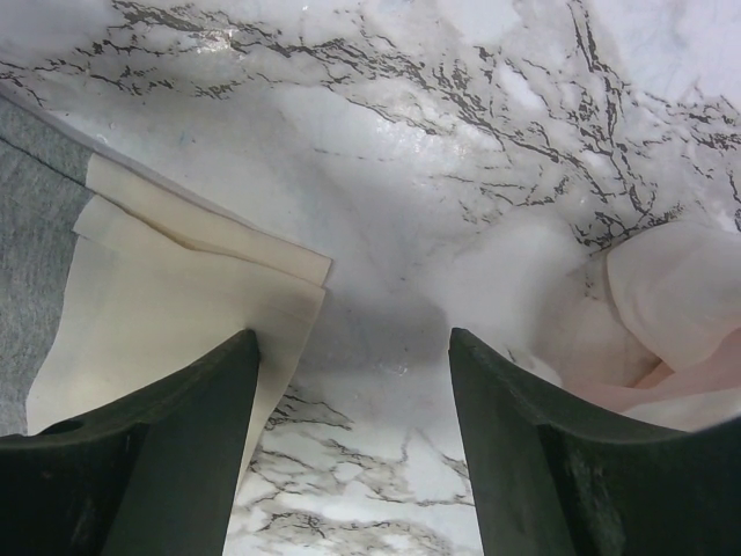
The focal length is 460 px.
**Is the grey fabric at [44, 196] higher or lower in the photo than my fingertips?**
higher

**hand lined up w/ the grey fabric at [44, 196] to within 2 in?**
no

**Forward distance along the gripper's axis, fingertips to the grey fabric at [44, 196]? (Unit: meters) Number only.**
0.022

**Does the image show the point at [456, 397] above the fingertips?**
no

